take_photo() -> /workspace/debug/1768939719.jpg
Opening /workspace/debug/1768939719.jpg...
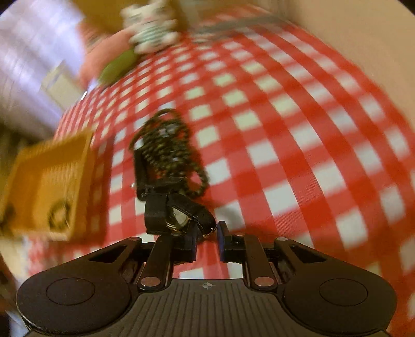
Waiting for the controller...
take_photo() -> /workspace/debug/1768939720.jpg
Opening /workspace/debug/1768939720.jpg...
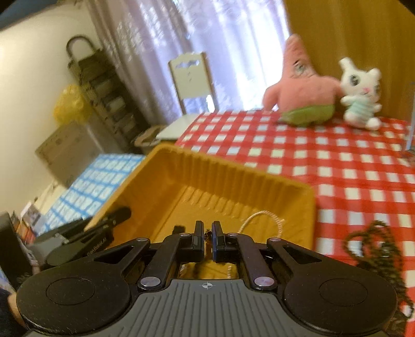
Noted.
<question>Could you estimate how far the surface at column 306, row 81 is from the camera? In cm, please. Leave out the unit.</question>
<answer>39</answer>
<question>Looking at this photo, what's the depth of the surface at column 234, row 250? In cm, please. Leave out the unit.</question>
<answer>9</answer>
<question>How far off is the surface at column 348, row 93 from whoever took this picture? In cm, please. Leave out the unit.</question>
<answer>36</answer>
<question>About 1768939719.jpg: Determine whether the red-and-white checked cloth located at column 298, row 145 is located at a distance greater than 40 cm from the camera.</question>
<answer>no</answer>
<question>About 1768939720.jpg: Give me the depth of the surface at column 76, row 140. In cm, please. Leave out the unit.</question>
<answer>127</answer>
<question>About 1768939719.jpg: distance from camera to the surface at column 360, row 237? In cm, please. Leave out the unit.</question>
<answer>13</answer>
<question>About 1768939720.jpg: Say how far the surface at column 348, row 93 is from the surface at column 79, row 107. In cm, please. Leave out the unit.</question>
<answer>192</answer>
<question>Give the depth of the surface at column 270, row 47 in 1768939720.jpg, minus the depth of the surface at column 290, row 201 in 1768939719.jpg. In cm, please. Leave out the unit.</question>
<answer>91</answer>
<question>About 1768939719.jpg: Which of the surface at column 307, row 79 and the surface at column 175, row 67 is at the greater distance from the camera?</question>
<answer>surface at column 175, row 67</answer>
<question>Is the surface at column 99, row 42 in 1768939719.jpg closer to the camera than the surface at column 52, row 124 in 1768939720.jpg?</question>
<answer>yes</answer>
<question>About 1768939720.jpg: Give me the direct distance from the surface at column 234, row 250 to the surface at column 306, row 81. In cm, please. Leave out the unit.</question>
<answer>47</answer>
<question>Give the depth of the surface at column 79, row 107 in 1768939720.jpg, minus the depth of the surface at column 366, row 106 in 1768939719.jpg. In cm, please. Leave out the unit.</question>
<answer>125</answer>
